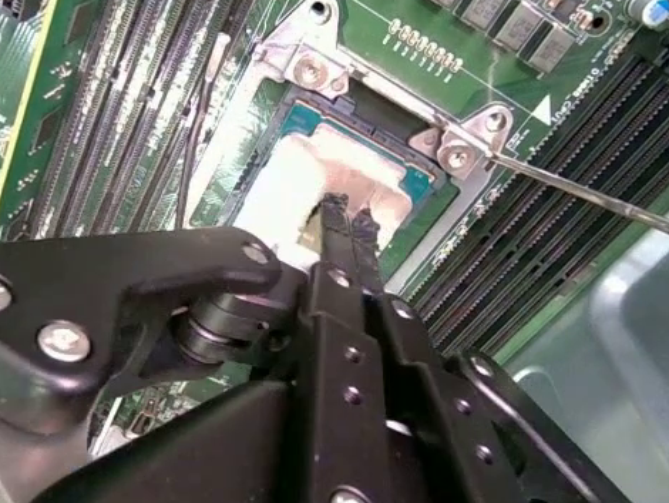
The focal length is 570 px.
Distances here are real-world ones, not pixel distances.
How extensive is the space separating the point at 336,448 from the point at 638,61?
0.428 ft

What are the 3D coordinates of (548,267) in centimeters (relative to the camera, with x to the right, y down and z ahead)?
(6.8, 0.5, 18.7)

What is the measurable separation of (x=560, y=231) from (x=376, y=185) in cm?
5.9

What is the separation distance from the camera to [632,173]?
0.166 meters

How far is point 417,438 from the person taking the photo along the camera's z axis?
0.092m

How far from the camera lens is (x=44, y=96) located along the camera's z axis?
0.426ft

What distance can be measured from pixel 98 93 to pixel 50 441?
0.112m

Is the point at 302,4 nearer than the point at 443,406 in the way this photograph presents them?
No

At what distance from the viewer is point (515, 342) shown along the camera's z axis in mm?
201

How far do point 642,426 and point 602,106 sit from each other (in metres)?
0.085

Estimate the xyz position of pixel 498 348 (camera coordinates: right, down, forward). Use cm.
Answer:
(5.7, 3.4, 20.2)

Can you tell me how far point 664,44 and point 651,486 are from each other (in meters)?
0.107

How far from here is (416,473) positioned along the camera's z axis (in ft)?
0.279

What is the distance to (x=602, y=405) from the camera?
0.168 m

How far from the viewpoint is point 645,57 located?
145mm

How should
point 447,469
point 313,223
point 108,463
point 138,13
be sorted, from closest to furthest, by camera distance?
point 108,463
point 447,469
point 138,13
point 313,223

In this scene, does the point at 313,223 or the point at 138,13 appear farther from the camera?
the point at 313,223

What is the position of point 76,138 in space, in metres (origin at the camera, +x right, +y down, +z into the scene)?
(-0.073, -0.032, 0.156)

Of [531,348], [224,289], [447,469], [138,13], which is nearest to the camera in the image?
[447,469]

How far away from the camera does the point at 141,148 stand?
0.160 meters

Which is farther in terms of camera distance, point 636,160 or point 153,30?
point 636,160

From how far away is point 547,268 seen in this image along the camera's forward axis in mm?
187
